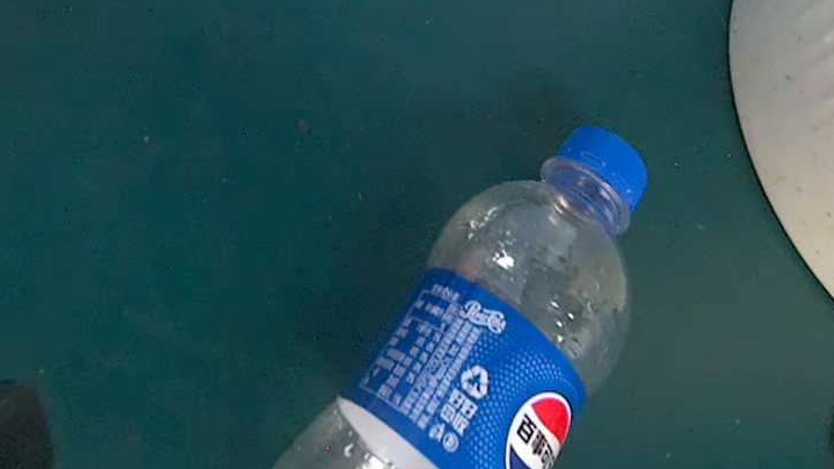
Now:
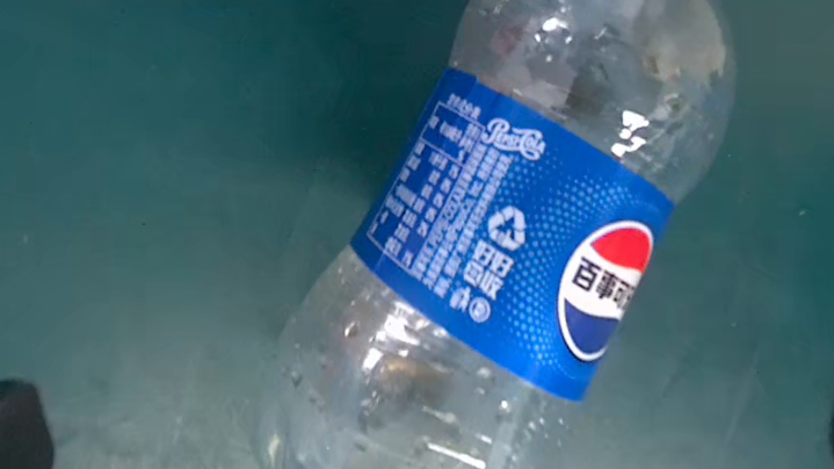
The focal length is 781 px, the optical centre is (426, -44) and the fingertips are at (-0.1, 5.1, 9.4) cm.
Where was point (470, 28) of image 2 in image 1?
[448, 240]
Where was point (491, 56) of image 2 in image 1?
[466, 259]
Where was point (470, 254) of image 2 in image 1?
[447, 398]
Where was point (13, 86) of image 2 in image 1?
[65, 236]
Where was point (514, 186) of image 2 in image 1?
[482, 351]
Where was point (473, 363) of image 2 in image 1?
out of view
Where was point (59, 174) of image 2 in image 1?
[85, 320]
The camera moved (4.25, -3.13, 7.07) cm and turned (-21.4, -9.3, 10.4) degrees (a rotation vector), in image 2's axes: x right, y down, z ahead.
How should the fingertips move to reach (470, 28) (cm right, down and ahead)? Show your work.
Same point in image 1: (448, 240)
Lens distortion: small
With the camera's turn undone = (448, 240) rotated by (21.4, 9.3, -10.4) degrees = (596, -79)
Disparity in x = 596 - 470 = 126 px
Pixels from centre = 596 - 426 = 170 px
Depth = (focal length × move right - pixels from centre × move ahead) / disparity = (781 × 4.25 - 170 × 7.07) / 126 = (3319.25 - 1201.9) / 126 = 2117.35 / 126 = 16.8 cm
Right of the camera ≈ 0.9 cm
Down from the camera ≈ 1.4 cm
From the fingertips = (right, down, depth) - fingertips = (0.9, 1.4, 16.8) - (-0.1, 5.1, 9.4) = (1.0, -3.7, 7.4) cm
Between the fingers? no
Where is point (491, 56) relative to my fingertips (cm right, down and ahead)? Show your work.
Same point in image 1: (466, 259)
Lens distortion: small
With the camera's turn undone = (466, 259) rotated by (21.4, 9.3, -10.4) degrees = (615, -65)
Disparity in x = 615 - 491 = 124 px
Pixels from centre = 615 - 426 = 189 px
Depth = (focal length × move right - pixels from centre × move ahead) / disparity = (781 × 4.25 - 189 × 7.07) / 124 = (3319.25 - 1336.23) / 124 = 1983.02 / 124 = 16.0 cm
Right of the camera ≈ 1.3 cm
Down from the camera ≈ 1.9 cm
From the fingertips = (right, down, depth) - fingertips = (1.3, 1.9, 16.0) - (-0.1, 5.1, 9.4) = (1.4, -3.2, 6.6) cm
Between the fingers? no
